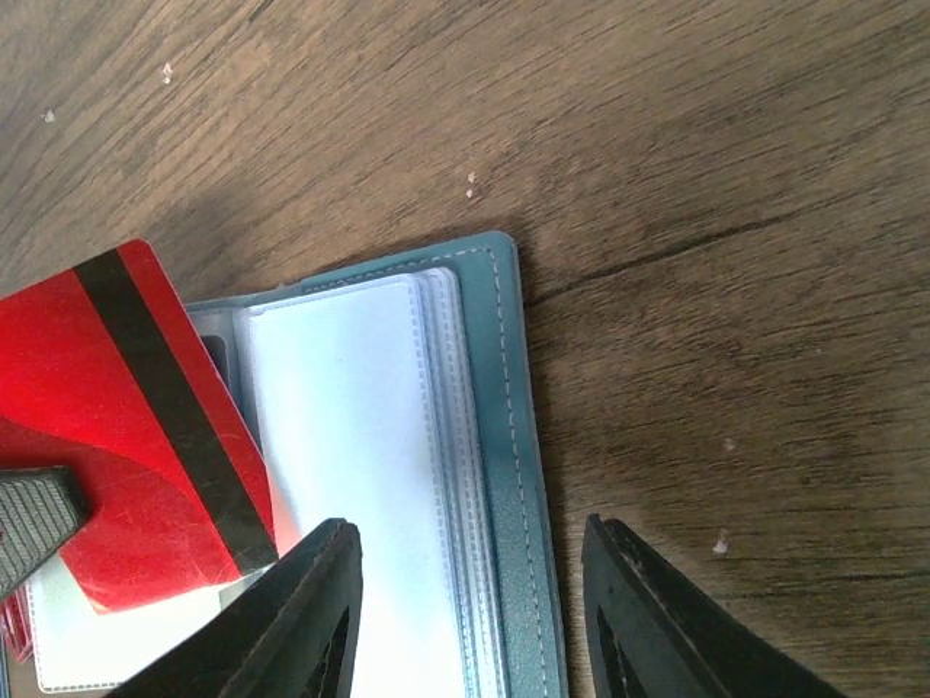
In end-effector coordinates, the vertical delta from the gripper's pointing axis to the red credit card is 0.6 cm up.
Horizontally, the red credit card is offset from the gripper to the left.
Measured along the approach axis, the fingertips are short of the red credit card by 4.3 cm.
